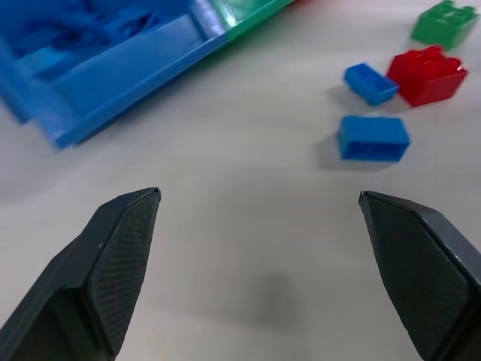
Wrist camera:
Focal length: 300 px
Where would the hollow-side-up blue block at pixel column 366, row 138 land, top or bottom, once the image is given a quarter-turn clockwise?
bottom
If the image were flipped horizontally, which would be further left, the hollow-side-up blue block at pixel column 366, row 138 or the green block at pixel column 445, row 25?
the green block
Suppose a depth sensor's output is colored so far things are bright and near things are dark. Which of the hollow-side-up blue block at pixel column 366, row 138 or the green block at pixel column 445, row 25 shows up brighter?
the green block
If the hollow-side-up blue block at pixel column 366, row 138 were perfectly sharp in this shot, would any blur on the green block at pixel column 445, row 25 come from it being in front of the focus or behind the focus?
behind the focus
